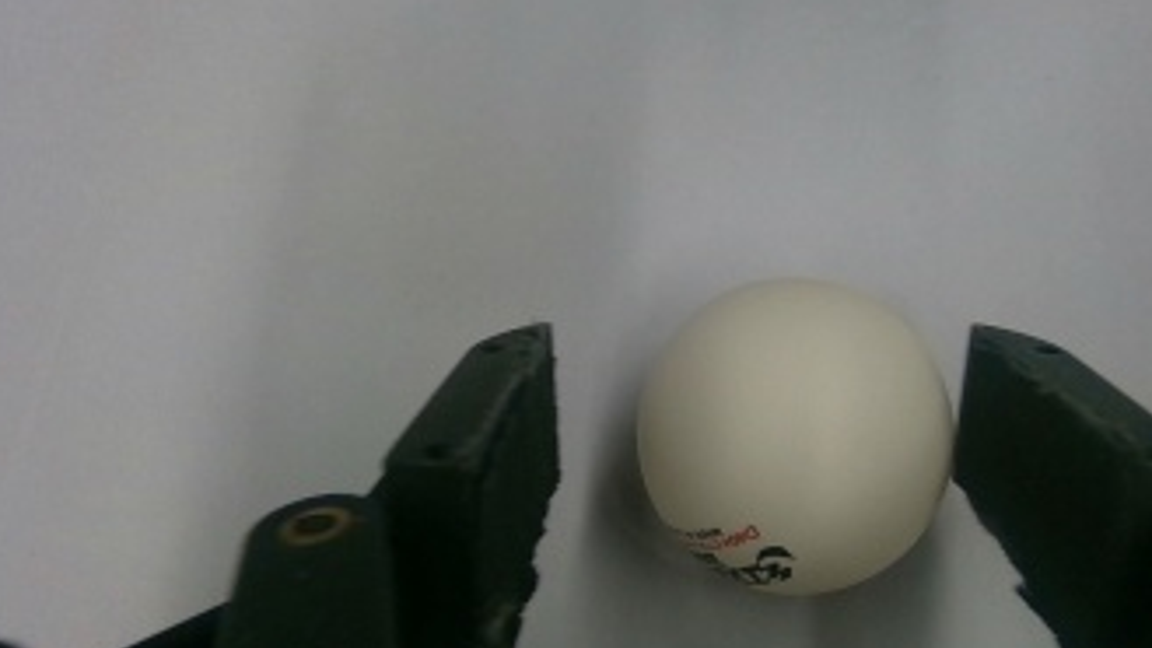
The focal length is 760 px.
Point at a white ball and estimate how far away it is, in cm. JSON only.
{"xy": [793, 411], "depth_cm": 7.4}
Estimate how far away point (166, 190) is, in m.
0.141
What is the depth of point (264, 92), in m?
0.146
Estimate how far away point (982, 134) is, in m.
0.133
